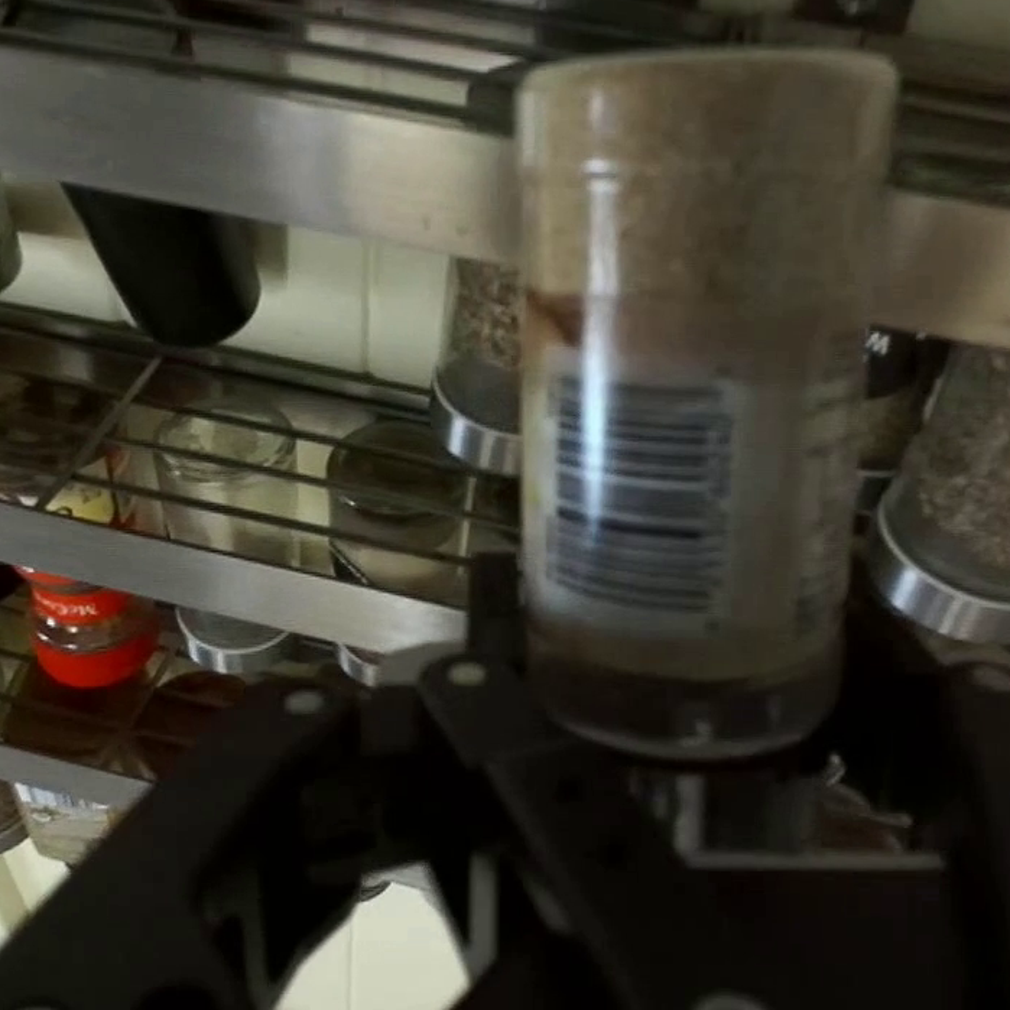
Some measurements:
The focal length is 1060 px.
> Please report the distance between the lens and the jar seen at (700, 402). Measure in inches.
approximately 4.5 inches
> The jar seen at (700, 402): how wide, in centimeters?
approximately 3.9 centimeters
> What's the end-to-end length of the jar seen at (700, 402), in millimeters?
approximately 80 millimeters
